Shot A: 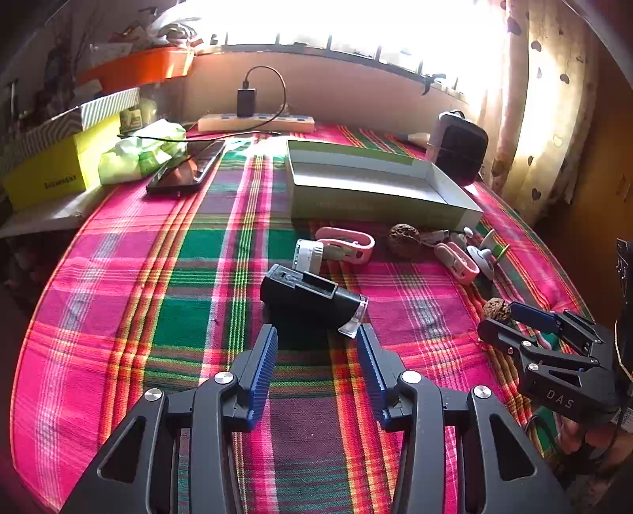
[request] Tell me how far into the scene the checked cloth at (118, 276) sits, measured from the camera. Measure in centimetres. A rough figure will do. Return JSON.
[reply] {"value_cm": 15}
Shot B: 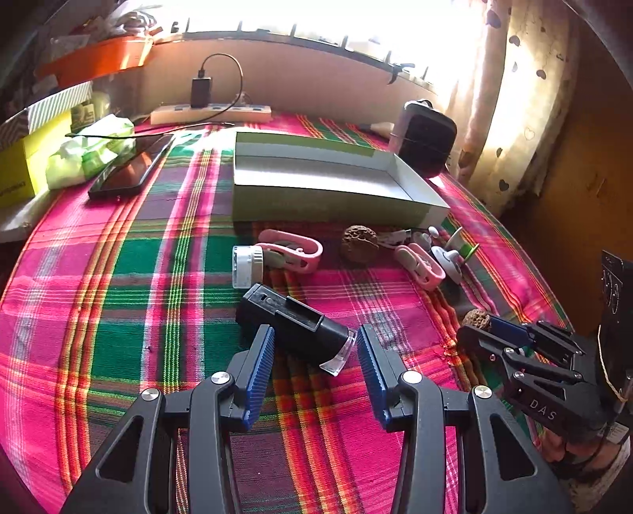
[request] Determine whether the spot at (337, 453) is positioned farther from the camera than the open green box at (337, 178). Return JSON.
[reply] {"value": false}
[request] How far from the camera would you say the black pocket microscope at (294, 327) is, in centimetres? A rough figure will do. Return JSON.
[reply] {"value_cm": 12}
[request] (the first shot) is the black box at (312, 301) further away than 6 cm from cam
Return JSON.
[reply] {"value": true}
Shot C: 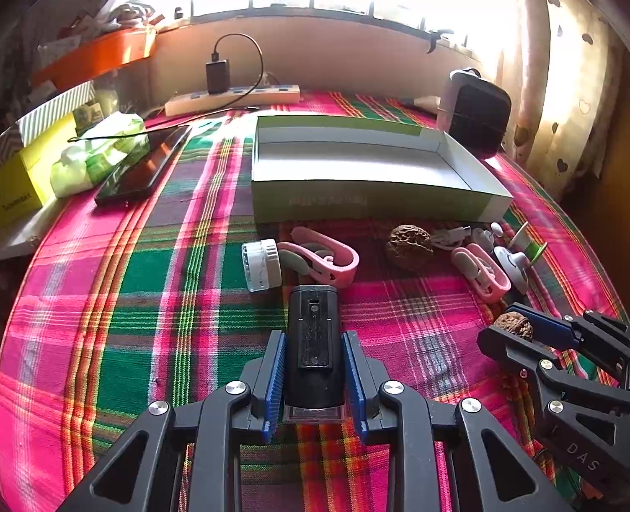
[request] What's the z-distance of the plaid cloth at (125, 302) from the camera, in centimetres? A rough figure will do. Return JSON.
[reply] {"value_cm": 13}
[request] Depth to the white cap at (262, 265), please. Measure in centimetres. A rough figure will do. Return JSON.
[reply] {"value_cm": 13}
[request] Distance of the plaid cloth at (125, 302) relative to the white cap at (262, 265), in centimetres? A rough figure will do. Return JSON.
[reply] {"value_cm": 10}
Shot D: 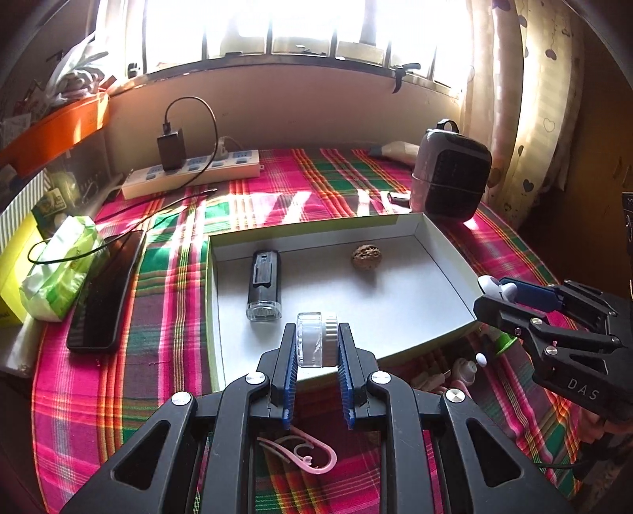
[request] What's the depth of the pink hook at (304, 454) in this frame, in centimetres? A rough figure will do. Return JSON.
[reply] {"value_cm": 12}
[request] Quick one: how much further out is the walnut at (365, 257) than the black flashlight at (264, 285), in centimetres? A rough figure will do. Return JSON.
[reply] {"value_cm": 3}
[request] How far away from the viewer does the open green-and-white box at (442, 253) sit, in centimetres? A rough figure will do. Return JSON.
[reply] {"value_cm": 25}
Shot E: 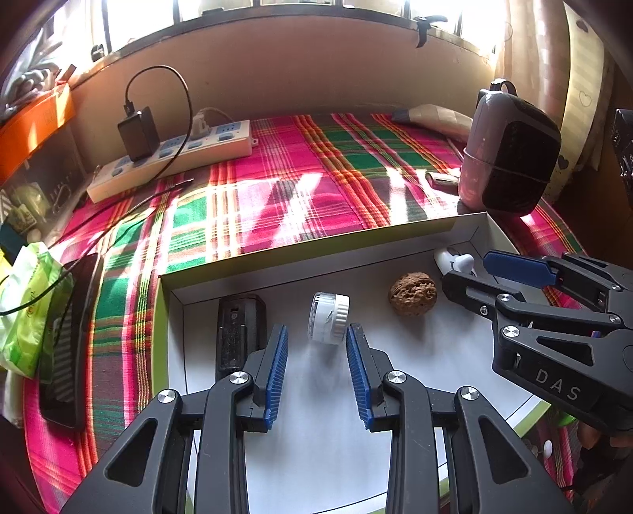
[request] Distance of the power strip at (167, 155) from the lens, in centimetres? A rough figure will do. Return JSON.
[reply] {"value_cm": 24}
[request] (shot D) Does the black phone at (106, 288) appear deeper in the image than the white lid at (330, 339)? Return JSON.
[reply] {"value": true}
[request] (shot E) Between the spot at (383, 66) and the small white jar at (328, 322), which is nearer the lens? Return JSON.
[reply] {"value": "small white jar at (328, 322)"}
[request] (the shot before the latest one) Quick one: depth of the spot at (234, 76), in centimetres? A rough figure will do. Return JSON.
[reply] {"value_cm": 36}
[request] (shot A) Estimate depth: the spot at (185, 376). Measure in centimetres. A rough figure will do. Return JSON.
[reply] {"value_cm": 11}
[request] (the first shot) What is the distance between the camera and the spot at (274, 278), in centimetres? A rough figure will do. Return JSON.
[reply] {"value_cm": 14}
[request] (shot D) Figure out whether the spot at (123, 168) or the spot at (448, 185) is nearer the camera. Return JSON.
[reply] {"value": "spot at (448, 185)"}
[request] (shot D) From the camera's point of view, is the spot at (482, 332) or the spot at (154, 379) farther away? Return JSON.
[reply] {"value": "spot at (482, 332)"}
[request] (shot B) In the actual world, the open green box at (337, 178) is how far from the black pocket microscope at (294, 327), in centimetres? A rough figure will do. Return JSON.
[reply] {"value_cm": 23}
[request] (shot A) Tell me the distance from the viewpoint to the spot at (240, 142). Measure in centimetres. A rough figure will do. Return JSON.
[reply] {"value_cm": 38}
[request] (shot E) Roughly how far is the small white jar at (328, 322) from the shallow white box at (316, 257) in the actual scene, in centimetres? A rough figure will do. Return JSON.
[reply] {"value_cm": 4}
